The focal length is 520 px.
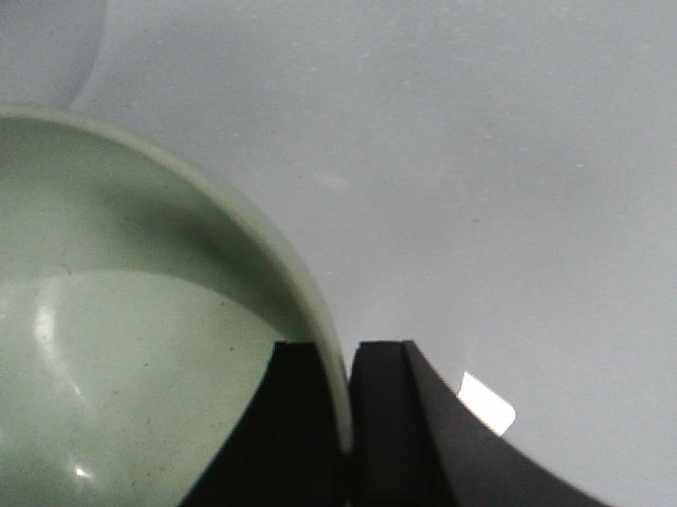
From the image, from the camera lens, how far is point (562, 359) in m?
0.194

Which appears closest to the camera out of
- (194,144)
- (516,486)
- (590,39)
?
(516,486)

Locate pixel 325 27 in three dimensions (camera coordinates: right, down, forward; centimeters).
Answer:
(-0.4, -8.1, 19.7)

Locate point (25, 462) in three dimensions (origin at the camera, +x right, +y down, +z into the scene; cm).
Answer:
(-8.5, 6.1, 14.5)

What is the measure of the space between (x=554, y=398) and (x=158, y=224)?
15.4cm

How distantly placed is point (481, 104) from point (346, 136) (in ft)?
0.167

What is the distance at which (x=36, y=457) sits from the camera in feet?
0.477

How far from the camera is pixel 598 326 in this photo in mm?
191

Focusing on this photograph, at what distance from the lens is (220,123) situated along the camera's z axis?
0.206 metres

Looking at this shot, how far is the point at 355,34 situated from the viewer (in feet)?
0.643

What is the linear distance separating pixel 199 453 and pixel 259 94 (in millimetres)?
129

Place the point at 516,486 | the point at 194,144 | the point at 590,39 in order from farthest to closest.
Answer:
the point at 194,144
the point at 590,39
the point at 516,486

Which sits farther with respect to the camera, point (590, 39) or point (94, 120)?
point (94, 120)

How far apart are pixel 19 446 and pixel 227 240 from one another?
0.081 metres

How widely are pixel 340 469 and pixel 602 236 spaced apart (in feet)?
0.492

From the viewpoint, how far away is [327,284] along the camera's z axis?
0.204 m

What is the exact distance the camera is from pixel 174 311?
151mm

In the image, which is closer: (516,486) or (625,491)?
(516,486)

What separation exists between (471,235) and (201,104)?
0.382 ft

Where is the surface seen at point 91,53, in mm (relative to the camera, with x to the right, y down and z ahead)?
(-98, -76, 211)

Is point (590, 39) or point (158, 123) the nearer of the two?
point (590, 39)

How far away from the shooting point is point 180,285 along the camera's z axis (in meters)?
0.151

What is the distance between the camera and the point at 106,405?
0.151 metres
